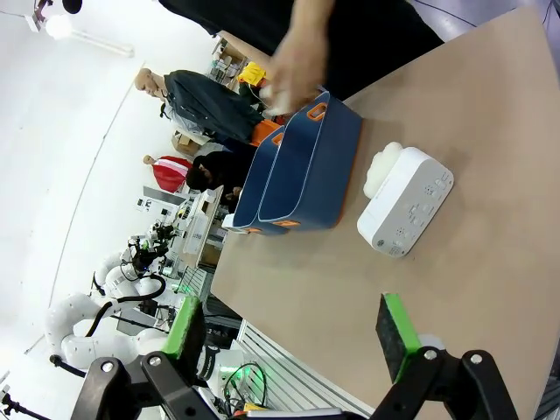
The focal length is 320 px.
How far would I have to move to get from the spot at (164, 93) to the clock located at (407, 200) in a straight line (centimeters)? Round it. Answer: 225 centimeters.
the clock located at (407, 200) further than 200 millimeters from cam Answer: Yes.
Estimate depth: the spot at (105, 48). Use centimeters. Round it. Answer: 405 centimeters.
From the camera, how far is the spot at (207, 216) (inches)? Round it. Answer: 84 inches.
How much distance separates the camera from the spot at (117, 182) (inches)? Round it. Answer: 172 inches.
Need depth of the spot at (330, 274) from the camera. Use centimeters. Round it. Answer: 56 centimeters.
